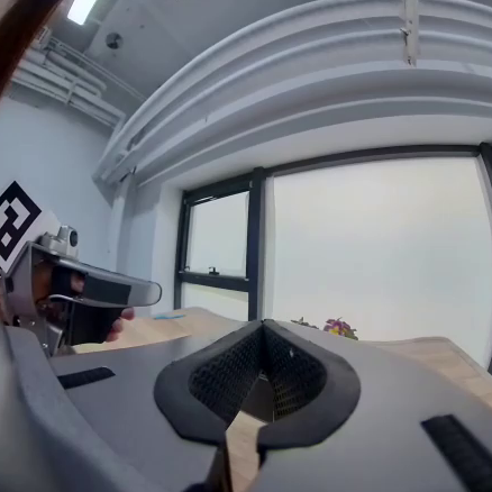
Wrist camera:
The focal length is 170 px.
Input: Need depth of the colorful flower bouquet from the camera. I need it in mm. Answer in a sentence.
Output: I'd say 418mm.
